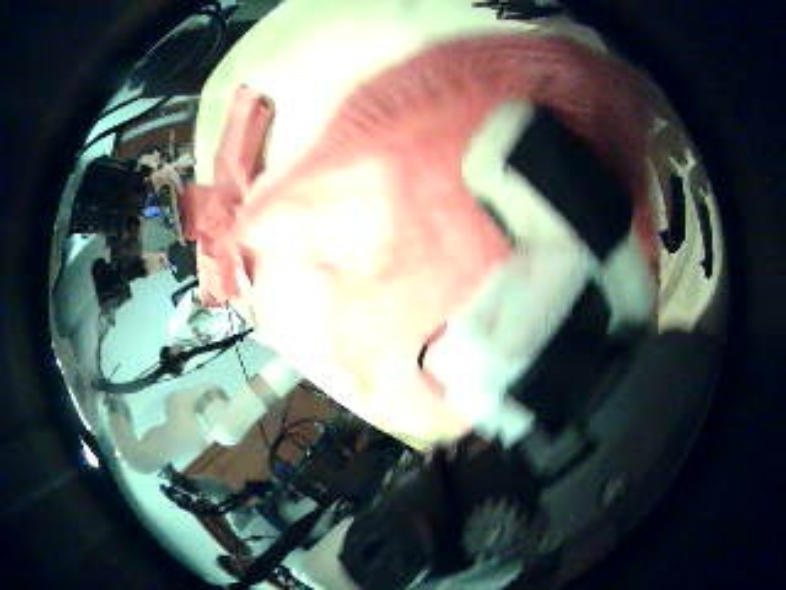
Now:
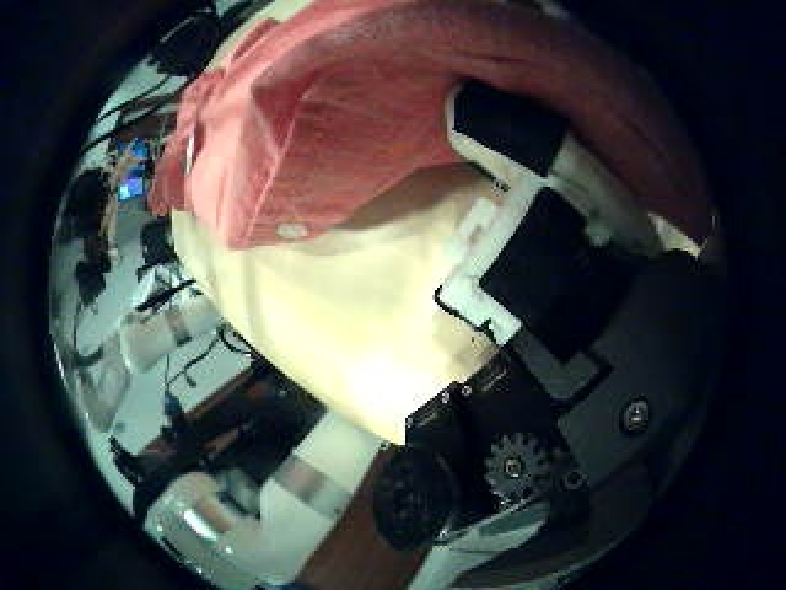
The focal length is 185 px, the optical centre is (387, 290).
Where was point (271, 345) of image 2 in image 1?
[394, 429]
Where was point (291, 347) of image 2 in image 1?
[420, 437]
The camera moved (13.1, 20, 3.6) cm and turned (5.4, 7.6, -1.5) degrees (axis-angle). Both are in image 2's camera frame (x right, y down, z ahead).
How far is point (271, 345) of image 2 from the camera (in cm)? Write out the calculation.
In image 1: (394, 429)
Lens distortion: too large to triangulate
Estimated depth: about 22.5 cm
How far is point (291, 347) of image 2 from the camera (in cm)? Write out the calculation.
In image 1: (420, 437)
Lens distortion: too large to triangulate
Estimated depth: about 20.0 cm
